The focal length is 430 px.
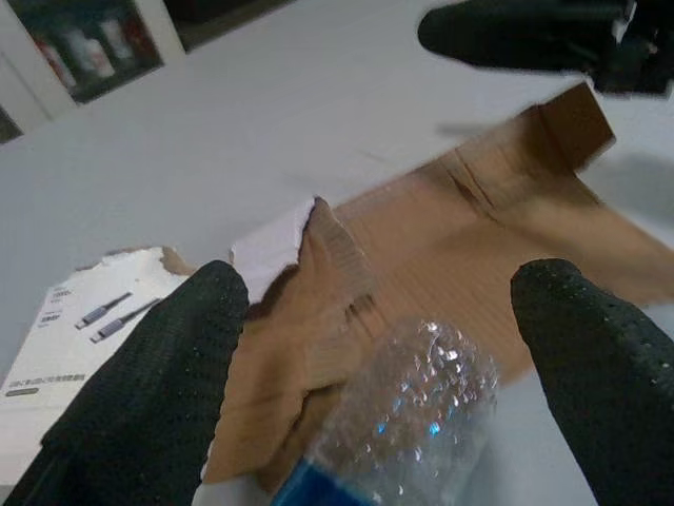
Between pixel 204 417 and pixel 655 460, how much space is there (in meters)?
0.071

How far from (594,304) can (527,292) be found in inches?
0.77

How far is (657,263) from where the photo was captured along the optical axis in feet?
0.661

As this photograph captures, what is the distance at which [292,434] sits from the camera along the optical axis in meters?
0.174

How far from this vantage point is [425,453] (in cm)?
13.4

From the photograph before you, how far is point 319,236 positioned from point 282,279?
0.030 metres

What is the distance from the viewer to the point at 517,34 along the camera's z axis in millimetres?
152

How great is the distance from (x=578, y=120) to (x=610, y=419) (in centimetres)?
22.1

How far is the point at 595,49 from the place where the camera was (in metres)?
0.153

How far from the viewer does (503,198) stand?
0.822ft

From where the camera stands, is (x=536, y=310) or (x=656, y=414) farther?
(x=536, y=310)

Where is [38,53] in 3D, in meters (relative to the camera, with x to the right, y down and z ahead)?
(-0.596, -0.396, 0.833)

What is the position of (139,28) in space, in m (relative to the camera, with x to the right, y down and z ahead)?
(-0.455, -0.509, 0.955)

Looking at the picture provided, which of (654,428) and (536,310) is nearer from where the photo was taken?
(654,428)

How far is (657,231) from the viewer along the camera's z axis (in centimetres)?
21.6

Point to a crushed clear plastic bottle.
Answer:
(405,416)

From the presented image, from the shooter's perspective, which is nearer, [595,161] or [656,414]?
[656,414]

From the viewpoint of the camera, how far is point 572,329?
0.079m
